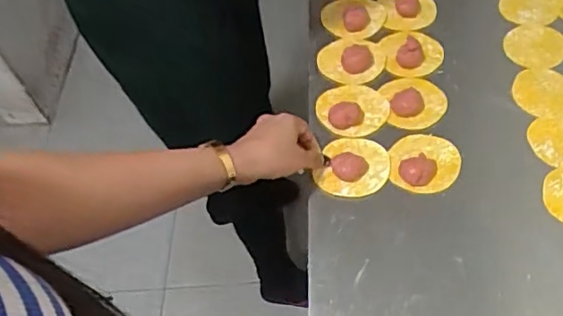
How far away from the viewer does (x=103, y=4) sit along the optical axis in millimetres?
839

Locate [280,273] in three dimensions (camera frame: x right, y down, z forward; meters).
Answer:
(-0.001, 0.282, 1.392)

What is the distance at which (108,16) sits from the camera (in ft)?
2.786

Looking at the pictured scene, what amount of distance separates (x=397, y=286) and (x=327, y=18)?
1.312ft

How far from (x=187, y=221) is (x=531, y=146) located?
1023 millimetres

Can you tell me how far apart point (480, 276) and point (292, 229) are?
35.60 inches

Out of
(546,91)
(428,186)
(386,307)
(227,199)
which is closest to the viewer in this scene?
(386,307)

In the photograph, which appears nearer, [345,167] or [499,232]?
[499,232]

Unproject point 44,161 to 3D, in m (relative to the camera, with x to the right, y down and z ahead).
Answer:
(-0.160, 0.006, 0.447)

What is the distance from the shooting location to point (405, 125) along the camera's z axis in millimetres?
669

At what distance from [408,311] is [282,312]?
0.874 m

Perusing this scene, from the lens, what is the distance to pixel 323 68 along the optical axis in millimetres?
747

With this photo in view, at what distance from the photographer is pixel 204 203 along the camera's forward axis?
150.9 cm

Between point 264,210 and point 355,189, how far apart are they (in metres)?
0.846

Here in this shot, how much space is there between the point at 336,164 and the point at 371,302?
0.169 metres

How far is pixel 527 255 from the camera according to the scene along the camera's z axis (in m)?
0.543

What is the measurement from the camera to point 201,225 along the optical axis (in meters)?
1.488

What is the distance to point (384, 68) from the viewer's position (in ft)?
2.366

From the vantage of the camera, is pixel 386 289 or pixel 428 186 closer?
pixel 386 289

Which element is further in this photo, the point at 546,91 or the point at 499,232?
the point at 546,91

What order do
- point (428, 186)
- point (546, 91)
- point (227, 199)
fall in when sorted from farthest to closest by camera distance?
point (227, 199), point (546, 91), point (428, 186)

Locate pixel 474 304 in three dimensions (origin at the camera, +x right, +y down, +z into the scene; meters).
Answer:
(0.186, 0.142, 0.519)

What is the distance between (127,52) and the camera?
887 millimetres
